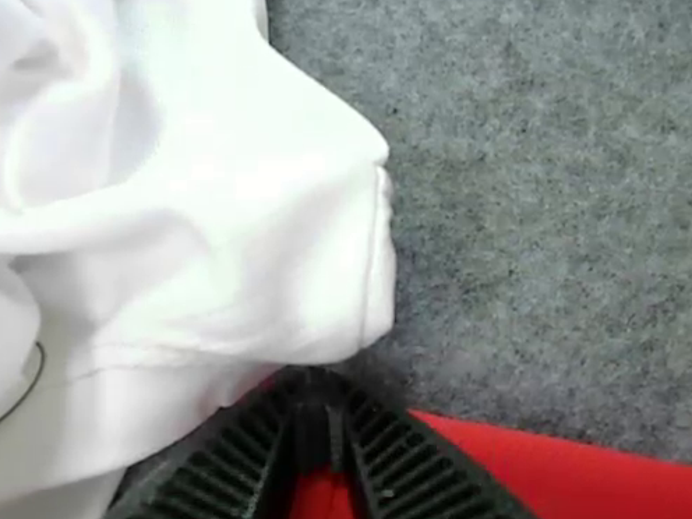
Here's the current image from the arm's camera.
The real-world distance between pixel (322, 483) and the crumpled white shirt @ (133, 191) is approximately 0.062 meters.
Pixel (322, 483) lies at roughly 0.116 meters from the camera.
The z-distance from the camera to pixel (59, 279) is 0.121 meters.
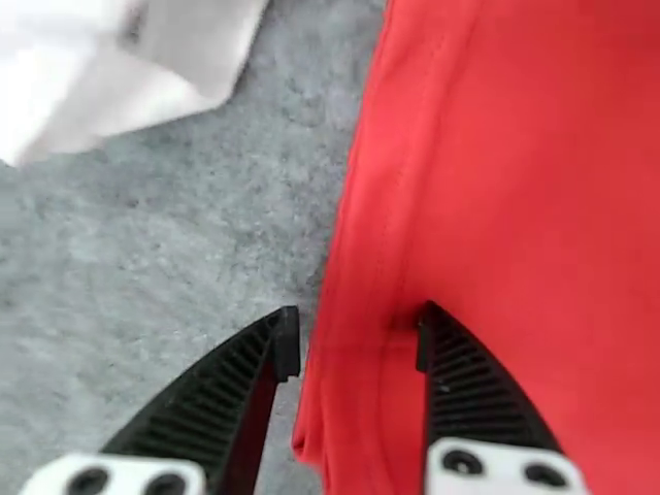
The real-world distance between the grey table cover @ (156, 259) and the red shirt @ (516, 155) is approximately 0.096 meters.
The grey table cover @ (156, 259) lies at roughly 0.126 meters from the camera.
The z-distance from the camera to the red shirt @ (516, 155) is 0.115 meters.
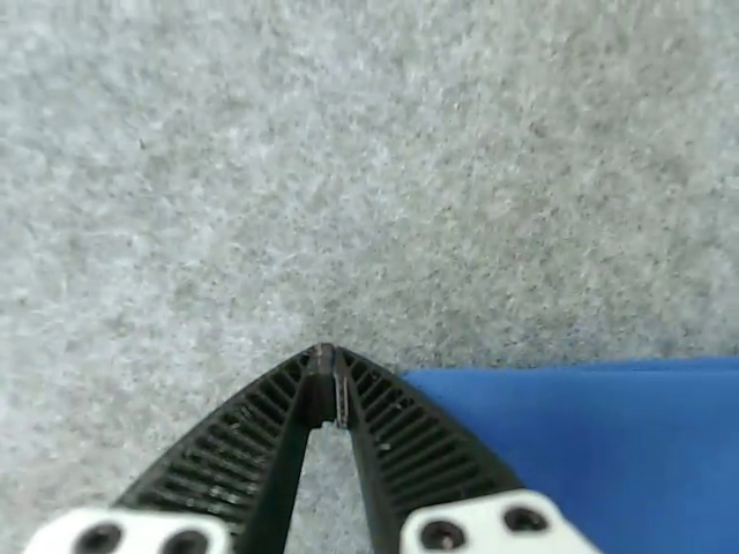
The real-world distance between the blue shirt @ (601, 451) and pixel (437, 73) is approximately 0.095 meters.
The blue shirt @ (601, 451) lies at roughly 0.122 meters from the camera.
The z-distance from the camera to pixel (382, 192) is 0.123 meters.
